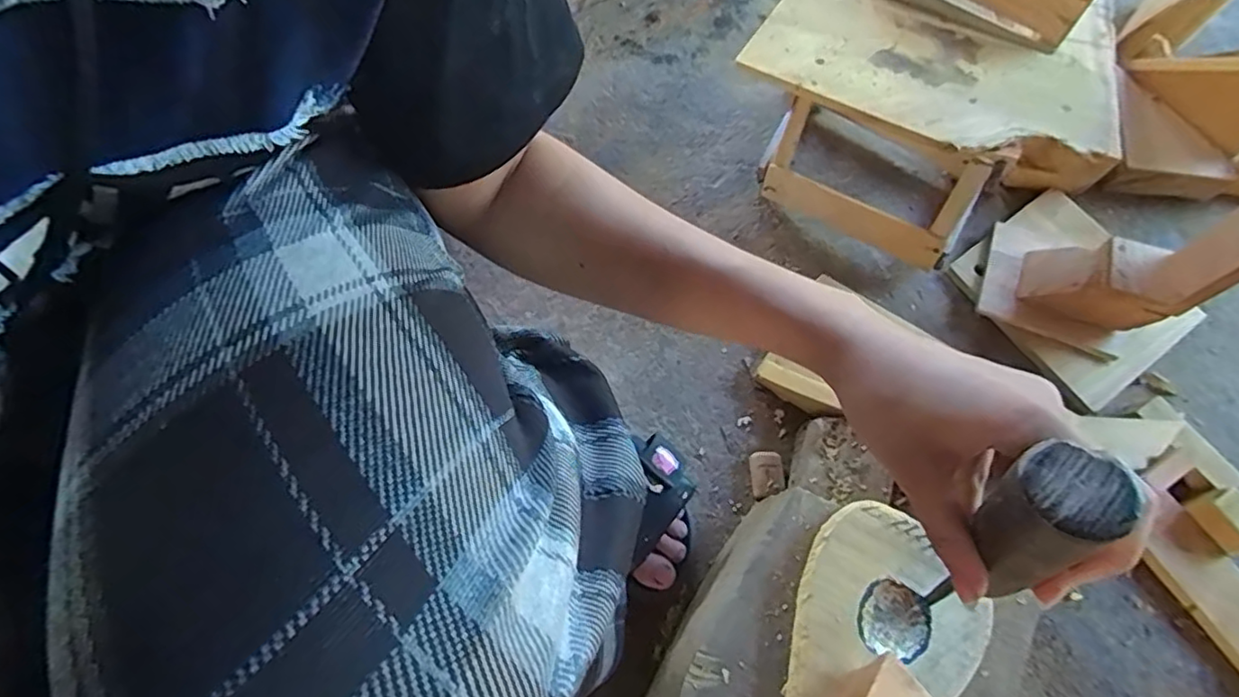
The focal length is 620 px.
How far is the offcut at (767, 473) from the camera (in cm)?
60.7
